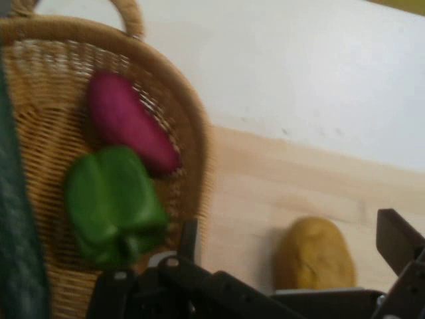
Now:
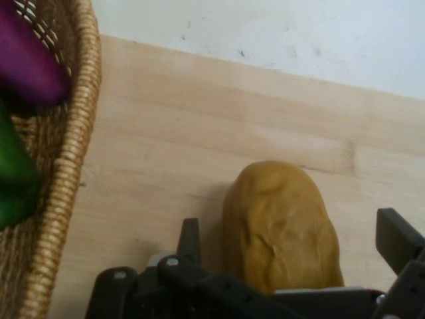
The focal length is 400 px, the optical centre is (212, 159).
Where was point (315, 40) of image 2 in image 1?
[337, 123]
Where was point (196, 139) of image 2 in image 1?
[256, 195]
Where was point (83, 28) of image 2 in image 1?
[203, 132]
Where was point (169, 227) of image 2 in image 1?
[240, 256]
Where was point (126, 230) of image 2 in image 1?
[212, 257]
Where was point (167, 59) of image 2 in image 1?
[235, 136]
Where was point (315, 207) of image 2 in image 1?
[342, 248]
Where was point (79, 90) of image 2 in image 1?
[204, 171]
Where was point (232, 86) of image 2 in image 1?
[280, 157]
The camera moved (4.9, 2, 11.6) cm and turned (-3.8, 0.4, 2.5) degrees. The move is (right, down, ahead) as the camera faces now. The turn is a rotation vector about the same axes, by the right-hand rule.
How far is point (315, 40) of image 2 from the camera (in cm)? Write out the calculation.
In image 1: (337, 123)
Lens distortion: small
Without the rotation = (337, 123) rotated by (3.8, -0.4, -2.5) degrees = (333, 91)
Disparity in y = 91 - 40 = 51 px
Pixels from centre = 91 - 159 = -68 px
Depth = (focal length * move down - pixels from centre * move ahead) / disparity = (400 * 2 - (-68) * 11.6) / 51 = (800 - (-788.8)) / 51 = 1588.8 / 51 = 31.2 cm
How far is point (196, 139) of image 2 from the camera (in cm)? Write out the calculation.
In image 1: (256, 195)
Lens distortion: small
Without the rotation = (256, 195) rotated by (3.8, -0.4, -2.5) degrees = (254, 166)
Disparity in x = 254 - 196 = 58 px
Pixels from centre = 254 - 212 = 42 px
Depth = (focal length * move right - pixels from centre * move ahead) / disparity = (400 * 4.9 - 42 * 11.6) / 58 = (1960 - 487.2) / 58 = 1472.8 / 58 = 25.4 cm
